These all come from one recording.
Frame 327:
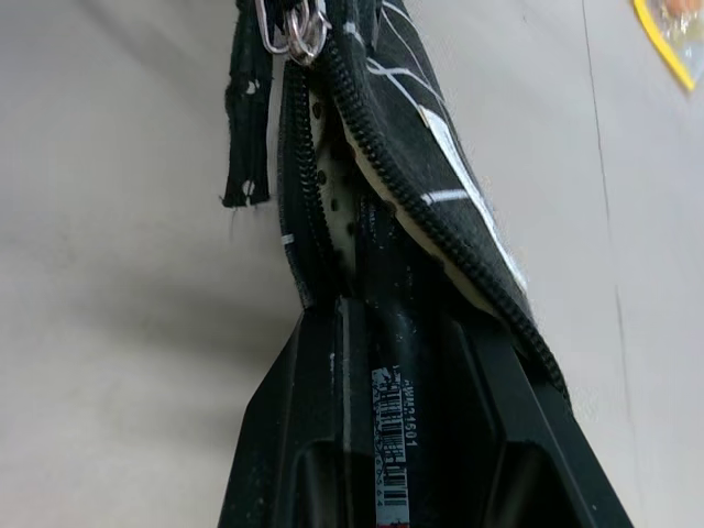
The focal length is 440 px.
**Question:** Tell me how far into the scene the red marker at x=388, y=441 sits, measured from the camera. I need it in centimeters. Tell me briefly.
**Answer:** Estimated at 6.8 cm.

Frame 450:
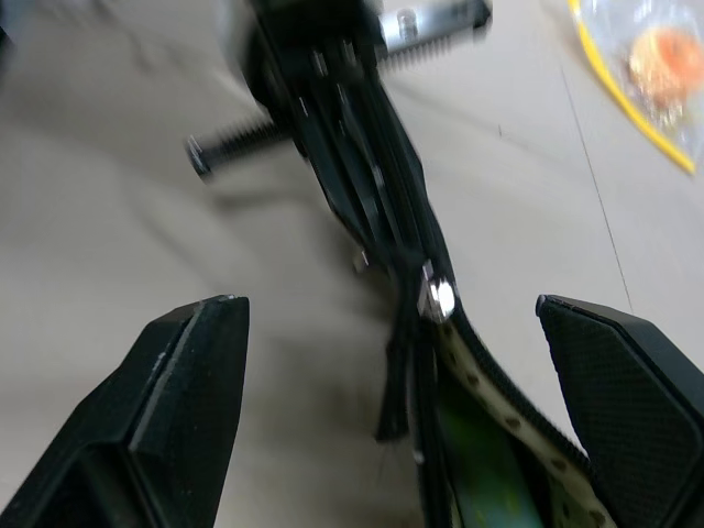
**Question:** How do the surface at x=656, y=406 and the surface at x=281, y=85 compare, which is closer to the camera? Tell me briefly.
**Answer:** the surface at x=656, y=406

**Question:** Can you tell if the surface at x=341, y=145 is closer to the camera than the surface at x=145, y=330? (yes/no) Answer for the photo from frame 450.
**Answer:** No

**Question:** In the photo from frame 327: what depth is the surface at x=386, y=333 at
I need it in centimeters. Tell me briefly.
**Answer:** 7.7 cm or so.

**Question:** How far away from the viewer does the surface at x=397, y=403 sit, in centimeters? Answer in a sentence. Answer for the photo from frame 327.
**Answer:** That's 7.1 cm.

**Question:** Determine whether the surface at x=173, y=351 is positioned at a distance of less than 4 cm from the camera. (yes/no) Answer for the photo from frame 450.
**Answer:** No

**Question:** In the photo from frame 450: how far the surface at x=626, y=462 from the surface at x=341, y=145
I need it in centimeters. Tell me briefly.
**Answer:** About 12.1 cm.

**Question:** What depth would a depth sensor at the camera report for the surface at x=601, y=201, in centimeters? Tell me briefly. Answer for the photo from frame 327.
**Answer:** Maybe 30.0 cm.

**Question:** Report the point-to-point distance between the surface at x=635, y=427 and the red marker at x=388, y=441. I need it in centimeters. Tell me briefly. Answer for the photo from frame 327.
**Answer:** Straight line: 26.1 cm.

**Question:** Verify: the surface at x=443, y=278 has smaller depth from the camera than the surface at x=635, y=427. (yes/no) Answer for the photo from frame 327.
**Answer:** Yes

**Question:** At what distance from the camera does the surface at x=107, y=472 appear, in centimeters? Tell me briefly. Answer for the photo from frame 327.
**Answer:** Somewhere near 12.8 cm.

